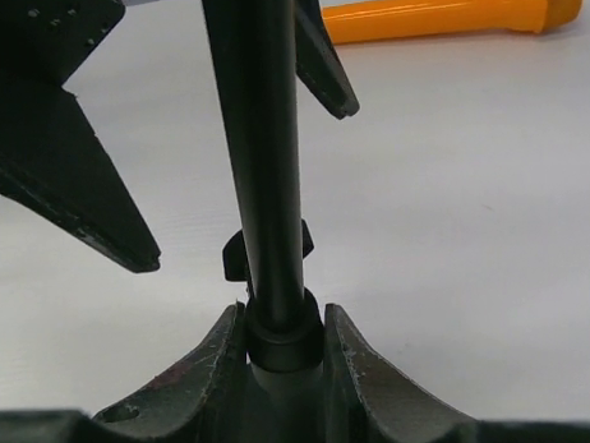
What is the distance between the camera and the spot at (13, 322)? I need it in centimetres.
The depth at the spot at (13, 322) is 33 cm.

What is the distance between the camera and the spot at (170, 1)? I need it in centimetres.
The depth at the spot at (170, 1) is 58 cm.

What is the distance between the camera and the spot at (82, 402)? I need it in centimetres.
The depth at the spot at (82, 402) is 28 cm.

